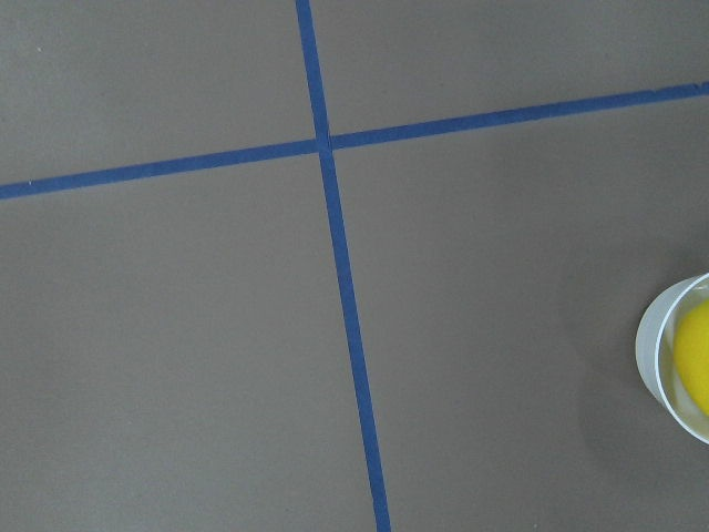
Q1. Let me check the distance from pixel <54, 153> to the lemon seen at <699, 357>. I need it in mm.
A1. Roughly 448 millimeters in a straight line.

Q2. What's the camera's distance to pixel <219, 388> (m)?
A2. Looks like 0.363 meters.

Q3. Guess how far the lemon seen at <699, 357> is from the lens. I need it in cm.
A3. Approximately 32.0 centimeters.

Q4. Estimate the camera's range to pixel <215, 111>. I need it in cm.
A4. I'd estimate 35.9 centimeters.

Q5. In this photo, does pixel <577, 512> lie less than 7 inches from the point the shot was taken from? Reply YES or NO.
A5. NO

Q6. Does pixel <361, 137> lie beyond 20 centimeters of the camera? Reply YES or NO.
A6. YES

